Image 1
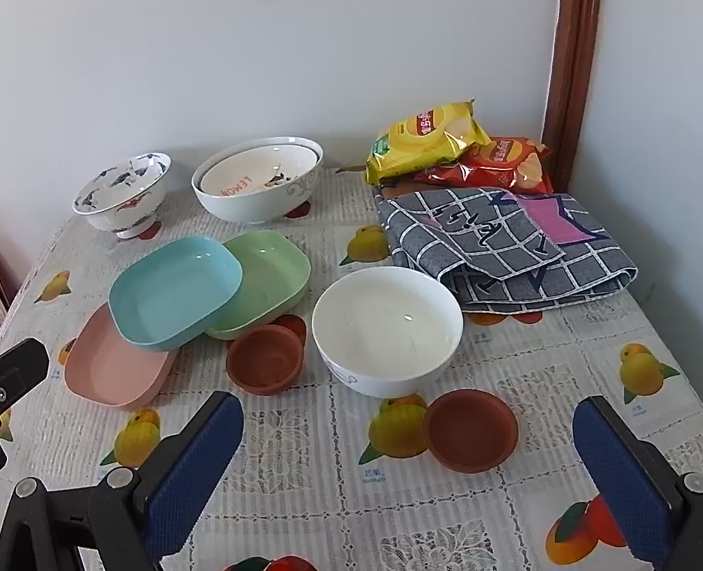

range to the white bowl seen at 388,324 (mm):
364
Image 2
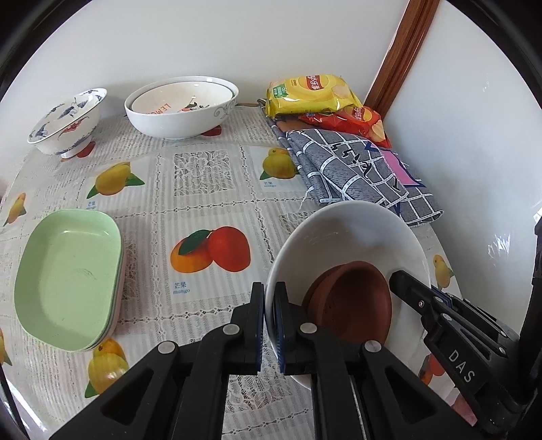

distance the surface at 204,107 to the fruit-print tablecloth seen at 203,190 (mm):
214
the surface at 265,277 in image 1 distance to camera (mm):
450
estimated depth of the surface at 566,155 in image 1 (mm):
631
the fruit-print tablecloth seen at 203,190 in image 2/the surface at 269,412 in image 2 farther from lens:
fruit-print tablecloth seen at 203,190 in image 2
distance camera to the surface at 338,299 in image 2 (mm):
123
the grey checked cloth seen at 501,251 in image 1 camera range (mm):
412
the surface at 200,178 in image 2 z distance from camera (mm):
260
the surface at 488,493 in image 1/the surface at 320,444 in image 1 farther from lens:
surface at 320,444 in image 1
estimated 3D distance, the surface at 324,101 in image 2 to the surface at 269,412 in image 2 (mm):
460
